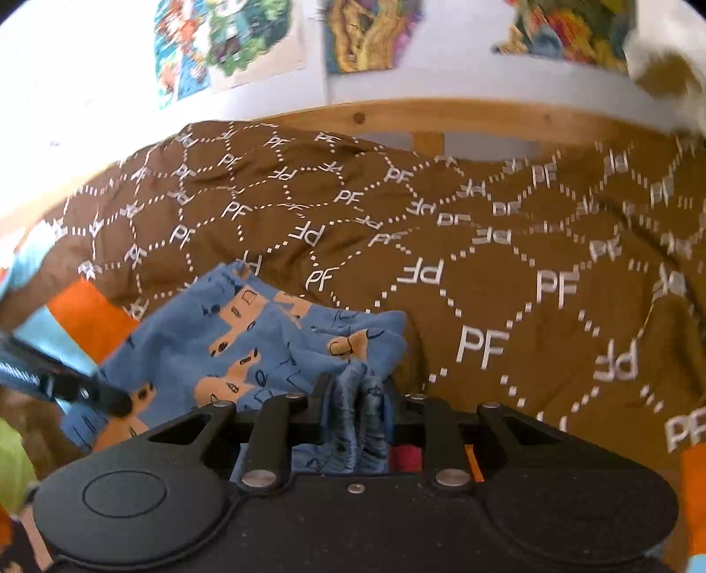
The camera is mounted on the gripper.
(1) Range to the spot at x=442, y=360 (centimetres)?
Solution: Looks like 20.4 cm.
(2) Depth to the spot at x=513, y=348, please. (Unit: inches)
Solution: 7.6 in.
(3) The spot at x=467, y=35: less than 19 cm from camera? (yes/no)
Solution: No
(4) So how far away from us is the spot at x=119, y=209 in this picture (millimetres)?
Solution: About 345 mm from the camera.
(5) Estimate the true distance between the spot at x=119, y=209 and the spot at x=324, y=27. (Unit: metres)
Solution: Just about 0.463 m.
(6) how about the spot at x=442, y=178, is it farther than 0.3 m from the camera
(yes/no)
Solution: Yes
